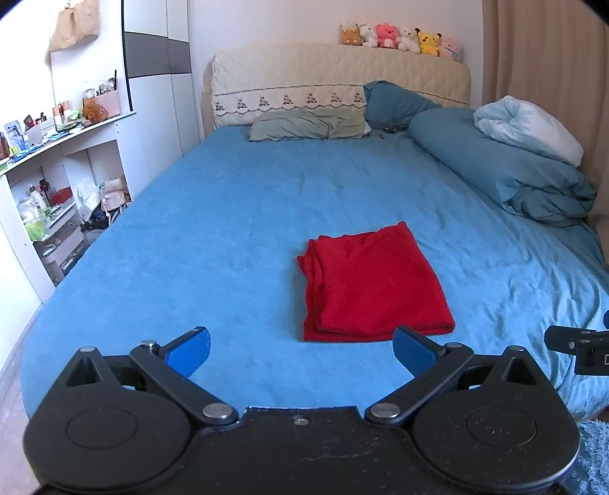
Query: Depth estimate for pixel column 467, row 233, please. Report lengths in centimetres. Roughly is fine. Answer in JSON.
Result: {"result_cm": 60}
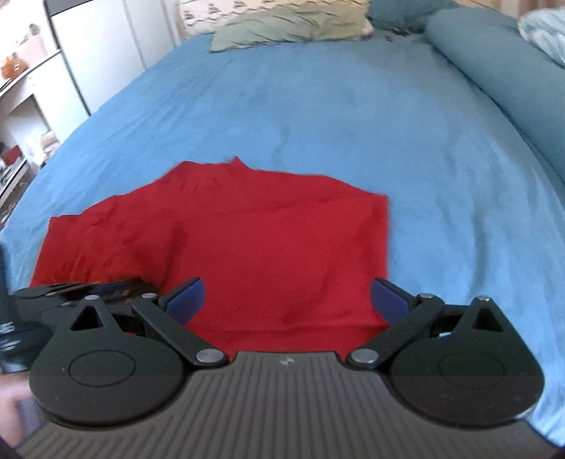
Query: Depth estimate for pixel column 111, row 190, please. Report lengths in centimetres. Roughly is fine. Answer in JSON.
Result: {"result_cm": 37}
